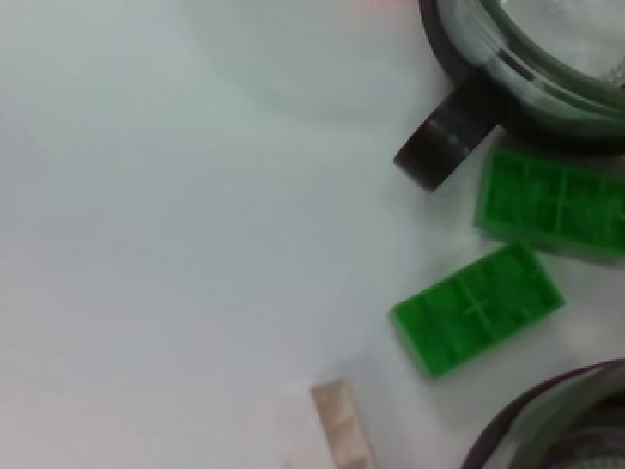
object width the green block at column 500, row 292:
0.6 in
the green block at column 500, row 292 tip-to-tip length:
1.3 in
